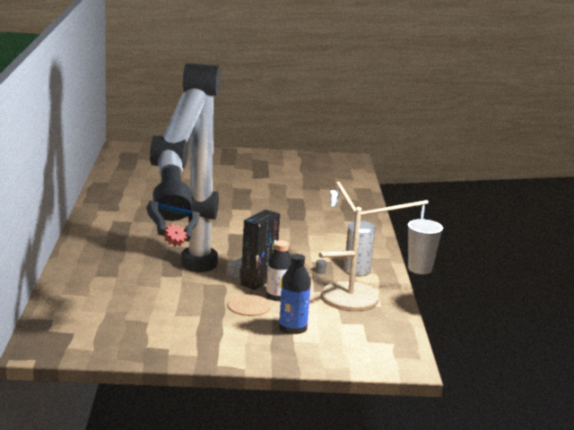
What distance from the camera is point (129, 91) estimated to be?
16.123ft

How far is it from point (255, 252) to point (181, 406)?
1.195 meters

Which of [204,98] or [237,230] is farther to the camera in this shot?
[237,230]

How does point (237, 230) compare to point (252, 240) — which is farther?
point (237, 230)

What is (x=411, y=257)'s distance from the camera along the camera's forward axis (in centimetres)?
219.9

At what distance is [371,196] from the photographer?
9.694 ft

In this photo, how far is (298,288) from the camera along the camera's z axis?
2.096 meters

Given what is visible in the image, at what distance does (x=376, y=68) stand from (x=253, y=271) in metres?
3.093

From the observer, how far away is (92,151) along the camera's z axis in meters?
3.038

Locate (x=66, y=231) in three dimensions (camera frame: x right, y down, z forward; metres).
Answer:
(-0.564, 0.043, 2.576)

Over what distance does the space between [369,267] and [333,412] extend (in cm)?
104.9

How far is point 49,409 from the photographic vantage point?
99.64 inches

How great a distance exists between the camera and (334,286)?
233.8 centimetres

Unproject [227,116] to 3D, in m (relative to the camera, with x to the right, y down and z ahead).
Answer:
(-0.302, -0.498, 5.099)

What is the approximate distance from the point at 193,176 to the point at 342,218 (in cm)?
59.9

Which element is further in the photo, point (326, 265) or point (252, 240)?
point (326, 265)

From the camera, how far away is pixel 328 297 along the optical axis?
2279mm

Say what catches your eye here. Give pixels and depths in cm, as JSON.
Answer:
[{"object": "bottle", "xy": [295, 297], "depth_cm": 210.4}, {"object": "coaster", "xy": [249, 305], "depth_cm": 224.0}]
